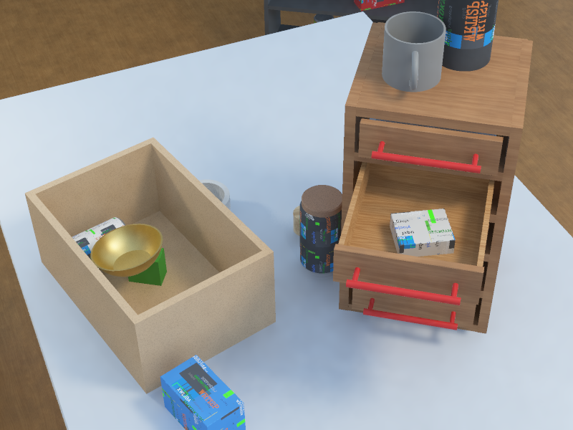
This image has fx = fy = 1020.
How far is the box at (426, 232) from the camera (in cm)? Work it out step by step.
Physical size ≈ 8.6 cm
Edges: (392, 235), (451, 230)
Size in pixels = √((451 − 392)² + (235 − 230)²) = 59 px
Distance = focal length × physical size / size in pixels = 1020 × 8.6 / 59 = 148.7 cm
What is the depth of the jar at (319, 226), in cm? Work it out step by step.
Physical size ≈ 16.3 cm
Edges: (318, 272), (321, 185)
Size in pixels = √((321 − 318)² + (272 − 185)²) = 87 px
Distance = focal length × physical size / size in pixels = 1020 × 16.3 / 87 = 191.1 cm
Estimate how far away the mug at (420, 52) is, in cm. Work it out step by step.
Physical size ≈ 8.7 cm
Edges: (383, 49), (442, 54)
Size in pixels = √((442 − 383)² + (54 − 49)²) = 59 px
Distance = focal length × physical size / size in pixels = 1020 × 8.7 / 59 = 150.4 cm
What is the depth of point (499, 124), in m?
1.464
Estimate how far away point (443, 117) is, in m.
1.477
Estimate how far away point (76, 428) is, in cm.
161.7
